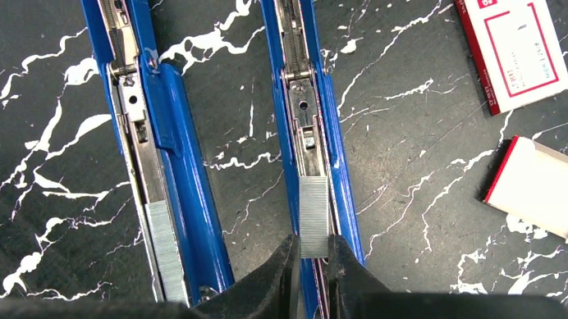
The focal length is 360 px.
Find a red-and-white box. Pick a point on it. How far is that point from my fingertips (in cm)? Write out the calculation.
Where the fingertips would meet: pixel (314, 242), depth ~ 14.9 cm
Red-and-white box: pixel (507, 25), depth ~ 18.0 cm
Forward = object depth - fingertip depth = 18.0 - 14.9 = 3.1 cm
Right of the fingertips ~ 9.7 cm
Down from the fingertips ~ -10.7 cm
Distance = sqrt(forward**2 + right**2 + down**2) = sqrt(3.1**2 + 9.7**2 + (-10.7)**2) = 14.8 cm
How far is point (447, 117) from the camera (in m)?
0.19
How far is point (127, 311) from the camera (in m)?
0.03
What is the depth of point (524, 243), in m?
0.20
